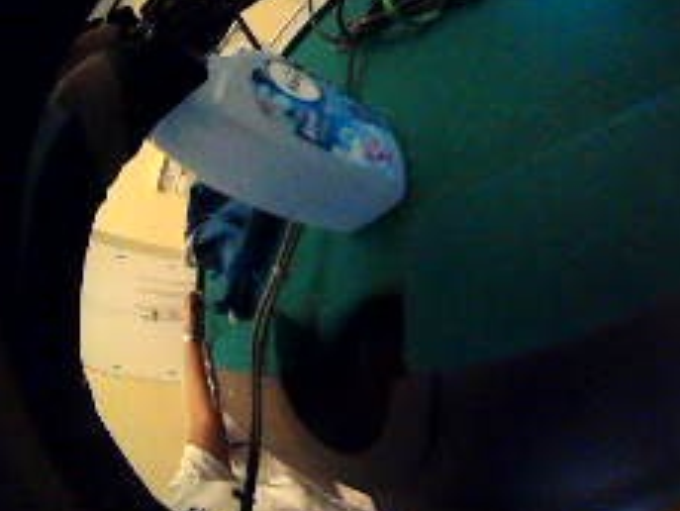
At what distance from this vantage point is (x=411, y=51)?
0.176 metres

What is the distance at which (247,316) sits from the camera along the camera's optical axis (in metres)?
0.336

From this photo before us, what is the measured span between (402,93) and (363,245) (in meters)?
0.135

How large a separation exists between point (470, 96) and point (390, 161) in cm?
7.4

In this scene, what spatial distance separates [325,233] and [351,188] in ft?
0.283

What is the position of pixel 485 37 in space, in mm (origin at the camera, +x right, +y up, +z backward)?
(102, 173, -111)

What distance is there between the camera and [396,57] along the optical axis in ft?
0.630

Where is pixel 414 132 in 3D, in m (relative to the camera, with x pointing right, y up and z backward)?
(0.050, 0.088, -0.153)

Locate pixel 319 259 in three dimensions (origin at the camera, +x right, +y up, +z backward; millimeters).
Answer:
(-18, -4, -211)

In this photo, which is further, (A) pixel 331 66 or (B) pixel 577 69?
(A) pixel 331 66

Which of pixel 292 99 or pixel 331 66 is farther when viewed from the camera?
pixel 331 66

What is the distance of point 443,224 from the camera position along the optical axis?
0.122 meters

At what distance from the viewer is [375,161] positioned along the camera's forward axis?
0.413ft

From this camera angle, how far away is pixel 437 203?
12.7 centimetres

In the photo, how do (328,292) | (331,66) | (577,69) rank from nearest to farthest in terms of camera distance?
(577,69), (328,292), (331,66)

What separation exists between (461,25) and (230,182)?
0.234 m

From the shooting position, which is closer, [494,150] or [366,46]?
[494,150]

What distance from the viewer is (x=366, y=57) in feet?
0.787

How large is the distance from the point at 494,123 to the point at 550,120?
0.034 meters

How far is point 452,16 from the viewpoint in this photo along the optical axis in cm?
14.1

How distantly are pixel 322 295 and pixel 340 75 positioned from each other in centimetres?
30.5

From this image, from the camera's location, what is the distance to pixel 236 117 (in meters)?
0.090

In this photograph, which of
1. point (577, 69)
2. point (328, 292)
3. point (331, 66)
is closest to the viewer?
point (577, 69)
